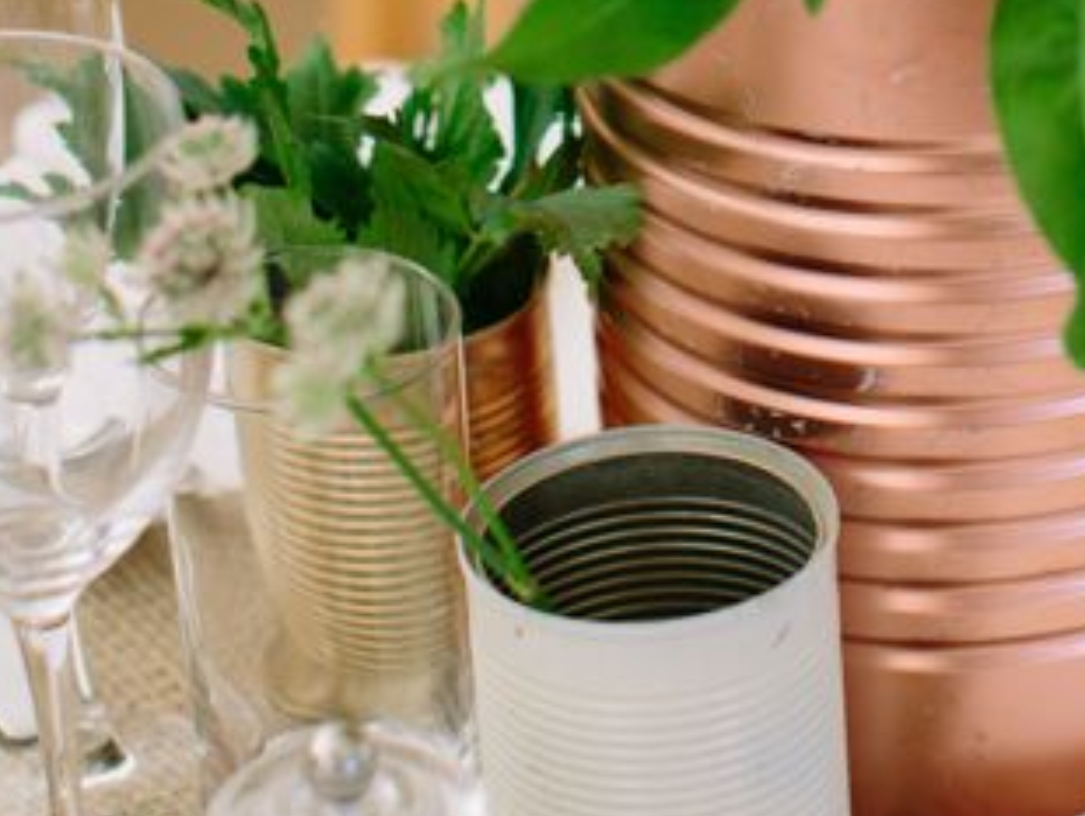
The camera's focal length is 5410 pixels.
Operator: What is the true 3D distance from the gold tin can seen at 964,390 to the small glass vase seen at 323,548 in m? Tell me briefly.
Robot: About 0.134 m, straight-line.
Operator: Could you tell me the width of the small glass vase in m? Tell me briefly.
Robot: About 0.060 m, judging by the image.
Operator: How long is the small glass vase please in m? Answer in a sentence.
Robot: That's around 0.111 m.
